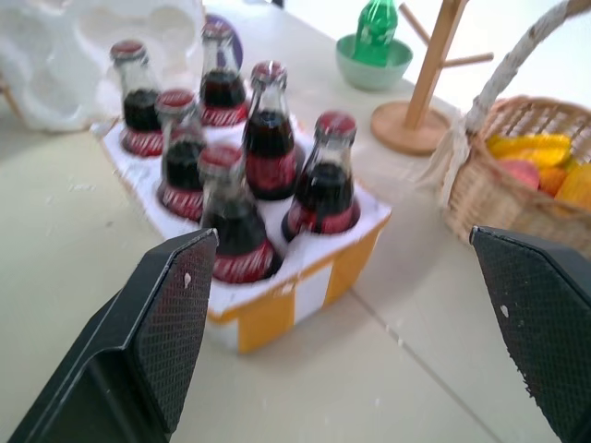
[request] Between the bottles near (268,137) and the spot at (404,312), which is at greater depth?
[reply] the spot at (404,312)
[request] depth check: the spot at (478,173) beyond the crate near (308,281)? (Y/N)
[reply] Y
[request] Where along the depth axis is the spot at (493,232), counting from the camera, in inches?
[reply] 3.7in
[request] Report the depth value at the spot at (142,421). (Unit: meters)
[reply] 0.064m
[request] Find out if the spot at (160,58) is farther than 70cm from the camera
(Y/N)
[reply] N
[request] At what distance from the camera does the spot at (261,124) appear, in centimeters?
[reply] 30.1cm
